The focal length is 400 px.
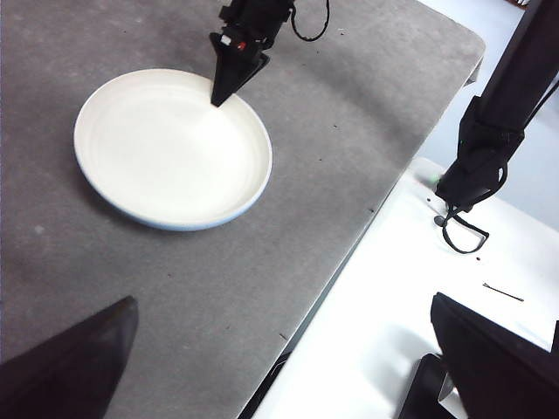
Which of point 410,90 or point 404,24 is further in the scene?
point 404,24

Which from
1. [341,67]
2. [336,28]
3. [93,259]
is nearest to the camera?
[93,259]

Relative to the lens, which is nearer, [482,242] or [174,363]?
[174,363]

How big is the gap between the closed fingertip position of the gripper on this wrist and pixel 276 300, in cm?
33.1

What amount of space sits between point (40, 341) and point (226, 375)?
0.582 feet

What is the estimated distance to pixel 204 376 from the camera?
387 millimetres

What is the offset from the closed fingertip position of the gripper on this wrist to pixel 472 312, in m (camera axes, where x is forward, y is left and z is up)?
(-0.017, -0.048, 0.003)

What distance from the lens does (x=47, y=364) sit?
0.272ft

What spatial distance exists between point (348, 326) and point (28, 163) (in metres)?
0.42

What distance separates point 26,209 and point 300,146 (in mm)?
356

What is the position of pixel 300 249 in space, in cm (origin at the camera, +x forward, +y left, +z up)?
(49.1, -1.8, -4.9)

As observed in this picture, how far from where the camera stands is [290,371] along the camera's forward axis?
40.6 centimetres

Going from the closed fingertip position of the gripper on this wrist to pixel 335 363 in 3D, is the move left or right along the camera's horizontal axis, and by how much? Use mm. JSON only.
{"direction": "right", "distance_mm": 51}

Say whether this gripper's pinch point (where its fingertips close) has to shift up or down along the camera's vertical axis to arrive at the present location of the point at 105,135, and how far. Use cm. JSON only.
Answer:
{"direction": "up", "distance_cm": 11.8}

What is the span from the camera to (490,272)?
0.53 meters

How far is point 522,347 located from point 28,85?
642 millimetres

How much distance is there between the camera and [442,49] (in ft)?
2.73

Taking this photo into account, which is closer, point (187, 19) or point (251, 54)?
point (251, 54)

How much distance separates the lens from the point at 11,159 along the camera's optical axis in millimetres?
474

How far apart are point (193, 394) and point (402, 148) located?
1.523 feet

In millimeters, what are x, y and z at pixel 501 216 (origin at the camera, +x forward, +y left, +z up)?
(588, -318, -9)

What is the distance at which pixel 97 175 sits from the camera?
44.2 cm

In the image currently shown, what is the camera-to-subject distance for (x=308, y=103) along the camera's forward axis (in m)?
0.65

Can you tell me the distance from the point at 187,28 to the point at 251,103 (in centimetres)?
20.6

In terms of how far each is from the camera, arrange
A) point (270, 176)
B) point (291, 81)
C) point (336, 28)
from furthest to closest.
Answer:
point (336, 28) > point (291, 81) > point (270, 176)

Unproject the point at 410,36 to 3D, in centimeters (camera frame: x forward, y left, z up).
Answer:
(83.5, -25.9, 36.4)

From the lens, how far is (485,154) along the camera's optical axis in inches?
19.07
